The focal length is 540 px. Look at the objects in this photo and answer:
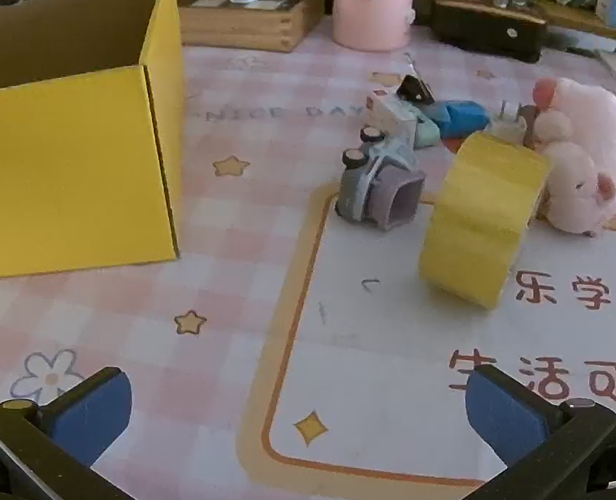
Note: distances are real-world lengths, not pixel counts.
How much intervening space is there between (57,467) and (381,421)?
0.578 feet

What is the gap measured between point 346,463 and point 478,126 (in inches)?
11.26

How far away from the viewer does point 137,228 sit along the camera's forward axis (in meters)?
0.281

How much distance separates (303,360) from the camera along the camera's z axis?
0.253m

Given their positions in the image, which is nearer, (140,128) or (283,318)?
(140,128)

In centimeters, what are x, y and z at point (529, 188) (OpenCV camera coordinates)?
(9.9, -2.7, 22.8)

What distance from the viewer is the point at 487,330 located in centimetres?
26.8

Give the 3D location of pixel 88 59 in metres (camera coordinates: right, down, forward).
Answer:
(-0.180, -0.157, 0.403)

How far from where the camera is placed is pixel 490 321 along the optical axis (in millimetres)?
272

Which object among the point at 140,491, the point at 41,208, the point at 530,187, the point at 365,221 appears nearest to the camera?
the point at 140,491

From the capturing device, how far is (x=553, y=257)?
0.309 meters

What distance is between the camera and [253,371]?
24.8 centimetres

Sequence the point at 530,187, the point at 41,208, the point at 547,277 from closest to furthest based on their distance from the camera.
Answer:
the point at 530,187 → the point at 41,208 → the point at 547,277

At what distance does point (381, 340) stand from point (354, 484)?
7.8cm

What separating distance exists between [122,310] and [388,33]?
0.408m

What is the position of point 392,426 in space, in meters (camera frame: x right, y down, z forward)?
(0.037, 0.077, 0.227)

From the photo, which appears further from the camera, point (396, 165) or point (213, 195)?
point (213, 195)

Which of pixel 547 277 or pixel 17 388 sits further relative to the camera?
pixel 547 277

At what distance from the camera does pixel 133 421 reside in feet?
0.737

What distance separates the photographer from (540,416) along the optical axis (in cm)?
9.8

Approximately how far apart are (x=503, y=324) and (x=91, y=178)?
223 millimetres

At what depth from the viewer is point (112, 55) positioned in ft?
1.330

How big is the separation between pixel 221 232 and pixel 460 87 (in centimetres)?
29.3
